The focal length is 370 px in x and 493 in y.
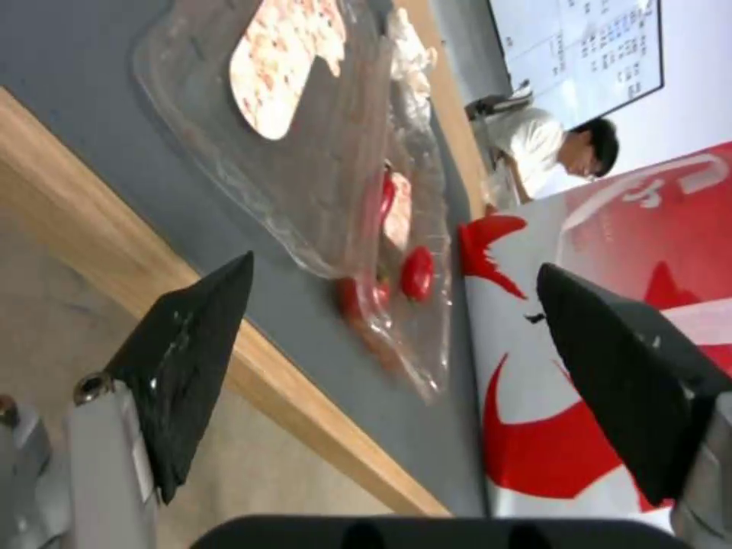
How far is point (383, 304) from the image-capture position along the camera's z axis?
19.7 cm

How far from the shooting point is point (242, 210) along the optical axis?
6.25 inches

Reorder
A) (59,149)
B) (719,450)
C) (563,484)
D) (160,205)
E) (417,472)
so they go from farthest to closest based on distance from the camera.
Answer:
1. (563,484)
2. (417,472)
3. (160,205)
4. (59,149)
5. (719,450)

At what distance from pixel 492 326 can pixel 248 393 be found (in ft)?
1.042

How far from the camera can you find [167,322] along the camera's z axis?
85 mm

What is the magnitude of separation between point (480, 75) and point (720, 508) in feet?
9.907

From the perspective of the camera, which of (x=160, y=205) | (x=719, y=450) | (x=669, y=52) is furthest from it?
(x=669, y=52)

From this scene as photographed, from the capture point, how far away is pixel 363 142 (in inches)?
10.59

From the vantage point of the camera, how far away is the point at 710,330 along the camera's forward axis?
0.249m

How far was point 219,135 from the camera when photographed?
15.6cm

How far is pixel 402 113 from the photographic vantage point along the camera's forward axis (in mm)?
356

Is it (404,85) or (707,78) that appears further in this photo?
(707,78)

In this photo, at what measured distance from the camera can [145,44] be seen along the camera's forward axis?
0.133 m

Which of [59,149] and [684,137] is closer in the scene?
[59,149]

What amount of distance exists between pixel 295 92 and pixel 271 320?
4.03 inches

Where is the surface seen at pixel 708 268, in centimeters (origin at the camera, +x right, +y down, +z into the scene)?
(26.5, -0.3, 28.1)

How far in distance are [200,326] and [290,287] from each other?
8.7 cm

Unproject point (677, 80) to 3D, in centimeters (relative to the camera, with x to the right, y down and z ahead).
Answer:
(208.0, -96.3, 242.9)

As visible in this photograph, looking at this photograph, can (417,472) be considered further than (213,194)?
Yes

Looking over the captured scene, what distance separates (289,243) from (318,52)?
0.401 feet

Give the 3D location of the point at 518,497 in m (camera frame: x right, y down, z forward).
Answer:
(0.142, 0.154, 0.337)

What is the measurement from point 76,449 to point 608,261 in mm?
380

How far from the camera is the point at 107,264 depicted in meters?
0.113
